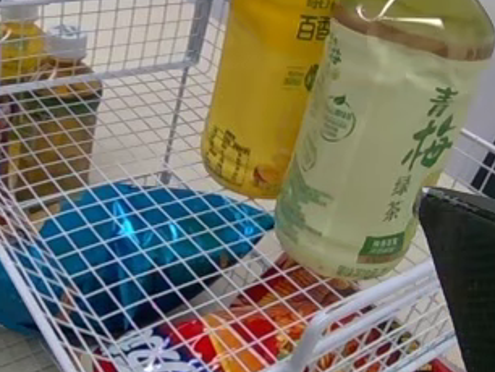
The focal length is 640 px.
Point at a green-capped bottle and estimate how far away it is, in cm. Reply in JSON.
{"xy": [410, 46], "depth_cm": 22.3}
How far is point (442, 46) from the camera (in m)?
0.22
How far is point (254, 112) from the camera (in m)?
0.31
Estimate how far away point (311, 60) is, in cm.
29.0
